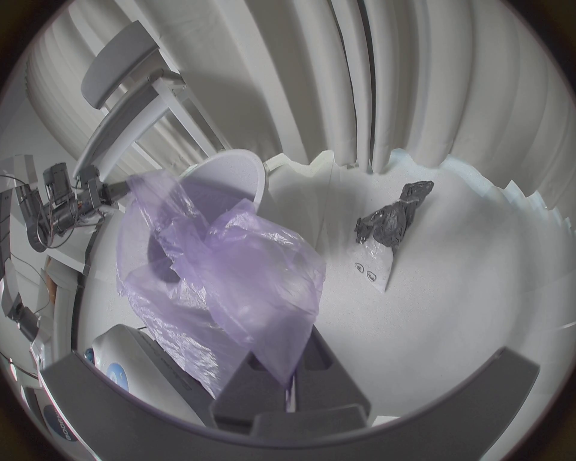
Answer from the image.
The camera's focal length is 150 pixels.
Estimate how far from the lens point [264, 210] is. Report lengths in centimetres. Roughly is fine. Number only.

15

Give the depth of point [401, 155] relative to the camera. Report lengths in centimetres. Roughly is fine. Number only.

40

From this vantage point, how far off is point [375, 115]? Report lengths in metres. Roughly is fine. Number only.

0.26

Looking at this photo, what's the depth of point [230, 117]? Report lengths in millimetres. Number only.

380

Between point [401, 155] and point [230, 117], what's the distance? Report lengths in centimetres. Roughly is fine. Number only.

55

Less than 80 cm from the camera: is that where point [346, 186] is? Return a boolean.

true

